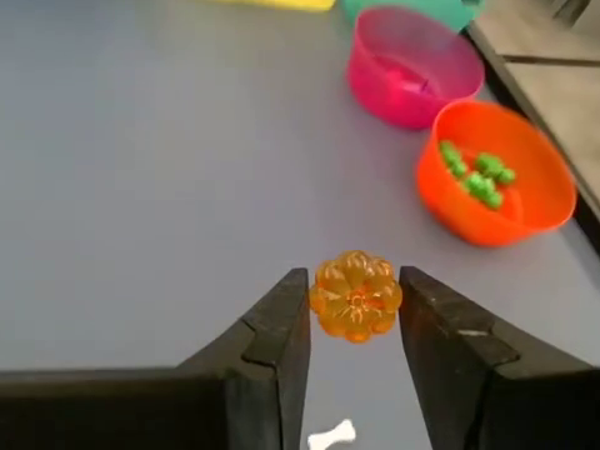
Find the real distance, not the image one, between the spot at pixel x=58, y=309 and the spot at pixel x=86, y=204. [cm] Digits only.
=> 6.2
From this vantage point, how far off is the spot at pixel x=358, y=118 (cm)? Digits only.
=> 33.3
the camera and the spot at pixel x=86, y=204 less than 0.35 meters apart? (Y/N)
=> Y
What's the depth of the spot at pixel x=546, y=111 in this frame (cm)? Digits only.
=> 202.3
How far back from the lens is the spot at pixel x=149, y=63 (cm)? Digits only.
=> 30.0
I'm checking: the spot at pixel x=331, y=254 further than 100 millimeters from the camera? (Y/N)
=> Y
